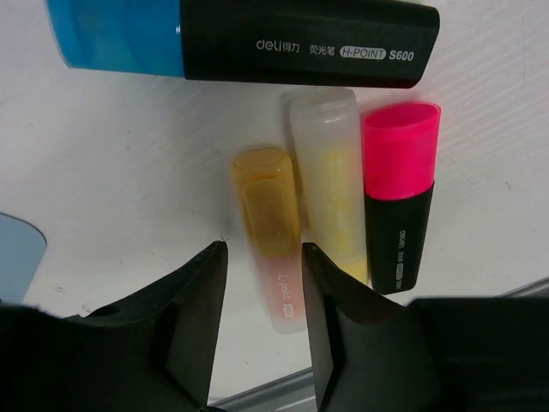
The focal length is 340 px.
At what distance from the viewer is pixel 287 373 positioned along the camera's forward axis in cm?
25.9

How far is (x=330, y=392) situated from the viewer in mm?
77

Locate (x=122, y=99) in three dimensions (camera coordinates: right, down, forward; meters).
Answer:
(-0.052, -0.037, 0.111)

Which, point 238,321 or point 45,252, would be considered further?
point 238,321

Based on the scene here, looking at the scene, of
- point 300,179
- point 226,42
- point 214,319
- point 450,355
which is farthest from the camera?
point 300,179

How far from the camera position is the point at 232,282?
180 mm

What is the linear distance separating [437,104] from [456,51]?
0.02 m

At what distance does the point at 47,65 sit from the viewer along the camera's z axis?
0.338 feet

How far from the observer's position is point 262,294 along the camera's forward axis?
0.19 metres

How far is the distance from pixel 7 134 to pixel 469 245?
21.0 centimetres

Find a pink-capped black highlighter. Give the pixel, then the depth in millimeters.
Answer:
(397, 197), 129 millimeters

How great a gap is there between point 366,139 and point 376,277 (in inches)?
3.01

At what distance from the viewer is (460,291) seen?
8.02 inches

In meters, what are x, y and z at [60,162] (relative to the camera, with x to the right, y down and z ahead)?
(-0.081, -0.018, 0.125)

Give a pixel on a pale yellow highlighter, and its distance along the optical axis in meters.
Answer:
(330,172), 0.124 meters

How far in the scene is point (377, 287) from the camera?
0.17m

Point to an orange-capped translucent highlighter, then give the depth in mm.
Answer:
(268, 233), 135 mm

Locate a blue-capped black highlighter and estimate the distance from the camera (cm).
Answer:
(257,39), 8.9 cm

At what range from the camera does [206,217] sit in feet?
0.49

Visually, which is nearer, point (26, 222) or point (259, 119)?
point (259, 119)

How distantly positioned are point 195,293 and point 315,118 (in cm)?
6.9
